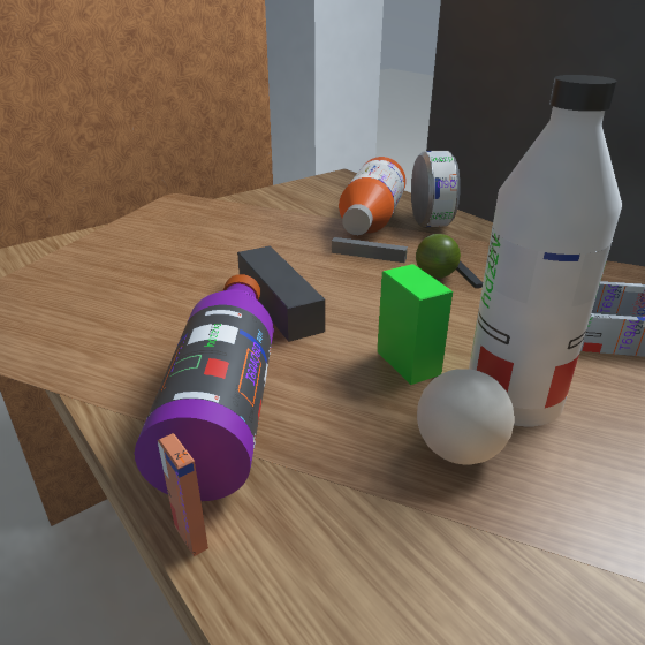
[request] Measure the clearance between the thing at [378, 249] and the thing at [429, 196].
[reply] Approx. 6.5cm.
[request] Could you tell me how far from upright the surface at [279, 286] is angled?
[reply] Approx. 89 degrees.
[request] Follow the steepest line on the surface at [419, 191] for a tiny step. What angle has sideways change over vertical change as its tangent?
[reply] Approx. 0 degrees.
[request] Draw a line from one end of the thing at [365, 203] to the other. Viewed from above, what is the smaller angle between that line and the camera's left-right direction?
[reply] Approx. 74 degrees.
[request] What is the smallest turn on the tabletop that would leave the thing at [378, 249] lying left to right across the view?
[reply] Approx. 18 degrees.
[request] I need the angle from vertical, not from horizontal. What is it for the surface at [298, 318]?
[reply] Approx. 0 degrees.
